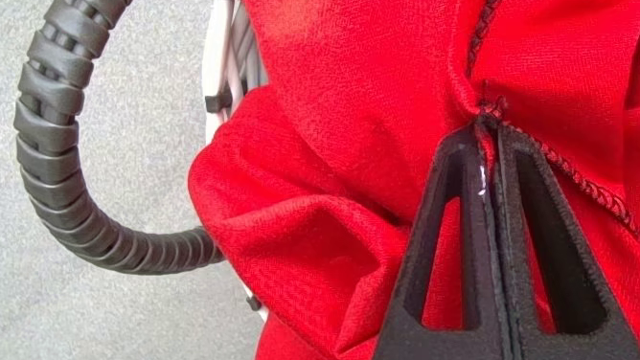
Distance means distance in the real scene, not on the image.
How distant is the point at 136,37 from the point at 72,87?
45.5 centimetres

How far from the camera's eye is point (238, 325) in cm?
69.0

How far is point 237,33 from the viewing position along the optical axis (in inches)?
8.41

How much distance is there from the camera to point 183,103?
23.56 inches

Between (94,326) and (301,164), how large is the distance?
0.609 metres

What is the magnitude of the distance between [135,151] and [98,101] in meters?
0.055

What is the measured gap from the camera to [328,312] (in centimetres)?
15.1

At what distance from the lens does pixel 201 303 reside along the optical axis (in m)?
0.685

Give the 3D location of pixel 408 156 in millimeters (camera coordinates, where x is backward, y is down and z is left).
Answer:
(-142, -6, -20)

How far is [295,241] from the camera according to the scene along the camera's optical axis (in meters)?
0.157

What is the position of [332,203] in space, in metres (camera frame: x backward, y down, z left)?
(-0.148, 0.005, -0.003)

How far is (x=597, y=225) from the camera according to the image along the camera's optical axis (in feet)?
0.415

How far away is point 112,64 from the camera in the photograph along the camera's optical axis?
1.924ft

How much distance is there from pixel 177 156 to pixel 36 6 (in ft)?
0.557

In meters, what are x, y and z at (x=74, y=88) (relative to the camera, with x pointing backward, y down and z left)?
(-0.149, -0.020, 0.053)

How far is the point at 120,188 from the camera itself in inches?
25.07
